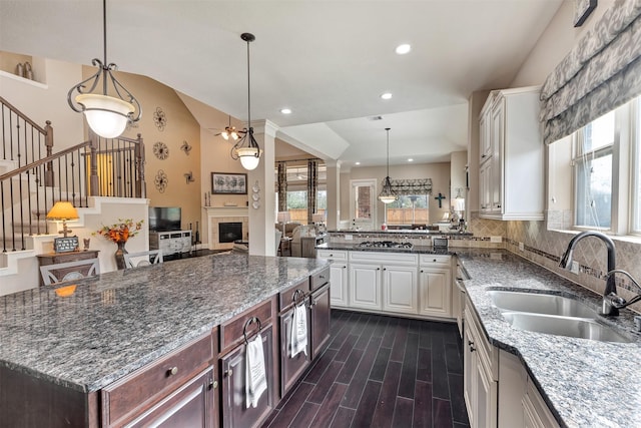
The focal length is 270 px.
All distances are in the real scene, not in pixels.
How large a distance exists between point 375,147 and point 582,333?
650 cm

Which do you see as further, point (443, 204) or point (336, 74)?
point (443, 204)

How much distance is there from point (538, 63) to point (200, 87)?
135 inches

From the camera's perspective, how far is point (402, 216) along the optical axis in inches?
382

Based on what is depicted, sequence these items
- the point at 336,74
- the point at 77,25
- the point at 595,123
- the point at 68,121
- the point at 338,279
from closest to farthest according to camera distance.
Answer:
the point at 595,123 < the point at 77,25 < the point at 336,74 < the point at 338,279 < the point at 68,121

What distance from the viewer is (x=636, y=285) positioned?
1.13m

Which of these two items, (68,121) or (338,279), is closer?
(338,279)

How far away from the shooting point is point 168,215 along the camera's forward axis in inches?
324

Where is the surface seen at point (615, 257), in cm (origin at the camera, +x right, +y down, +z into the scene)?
(148, 22, 137)

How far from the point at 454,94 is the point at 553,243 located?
83.6 inches

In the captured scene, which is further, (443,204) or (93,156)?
(443,204)

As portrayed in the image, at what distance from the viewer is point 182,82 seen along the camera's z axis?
3.11m

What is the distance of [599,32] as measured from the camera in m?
1.36

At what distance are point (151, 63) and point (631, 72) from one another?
3.50 m

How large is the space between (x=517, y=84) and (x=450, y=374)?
116 inches

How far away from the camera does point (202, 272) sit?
2.21 m

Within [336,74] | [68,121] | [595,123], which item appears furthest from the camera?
[68,121]

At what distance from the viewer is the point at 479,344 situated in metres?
1.48

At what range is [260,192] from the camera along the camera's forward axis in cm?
439

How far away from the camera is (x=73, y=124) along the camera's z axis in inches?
223

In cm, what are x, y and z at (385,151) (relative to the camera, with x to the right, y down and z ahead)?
(177, -170, 749)

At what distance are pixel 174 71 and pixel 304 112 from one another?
5.70 ft

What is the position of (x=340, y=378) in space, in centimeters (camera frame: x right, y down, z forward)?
(17, 141, 235)
